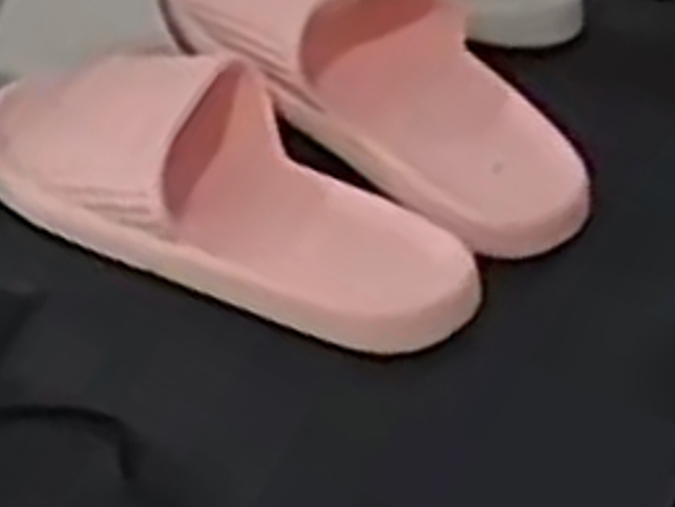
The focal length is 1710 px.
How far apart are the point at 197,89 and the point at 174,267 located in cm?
8.9

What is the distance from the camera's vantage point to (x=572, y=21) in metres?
0.999

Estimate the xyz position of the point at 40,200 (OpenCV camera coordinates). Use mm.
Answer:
(-136, -24, 778)

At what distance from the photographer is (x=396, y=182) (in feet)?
2.657

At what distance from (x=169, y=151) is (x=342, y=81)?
0.109 metres

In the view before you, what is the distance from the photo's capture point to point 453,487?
671 mm

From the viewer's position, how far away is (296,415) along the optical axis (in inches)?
27.48

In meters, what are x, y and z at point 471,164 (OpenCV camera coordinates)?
(0.063, -0.042, 0.815)

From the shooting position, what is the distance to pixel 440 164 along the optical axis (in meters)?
0.814

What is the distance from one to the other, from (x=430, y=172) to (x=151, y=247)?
0.472ft

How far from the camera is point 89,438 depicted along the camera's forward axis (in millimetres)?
643

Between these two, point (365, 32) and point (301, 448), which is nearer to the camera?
point (301, 448)

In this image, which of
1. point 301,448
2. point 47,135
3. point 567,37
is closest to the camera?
point 301,448

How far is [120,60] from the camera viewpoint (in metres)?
0.846

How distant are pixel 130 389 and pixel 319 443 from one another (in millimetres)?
79

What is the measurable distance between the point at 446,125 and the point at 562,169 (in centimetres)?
6.0

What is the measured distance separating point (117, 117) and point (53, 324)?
0.125m

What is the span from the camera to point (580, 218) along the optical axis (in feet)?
2.671

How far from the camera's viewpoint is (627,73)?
1.043 metres

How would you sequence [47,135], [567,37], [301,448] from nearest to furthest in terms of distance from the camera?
[301,448], [47,135], [567,37]

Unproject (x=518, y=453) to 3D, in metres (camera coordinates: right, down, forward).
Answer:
(0.072, 0.080, 0.688)

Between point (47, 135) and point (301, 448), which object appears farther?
point (47, 135)
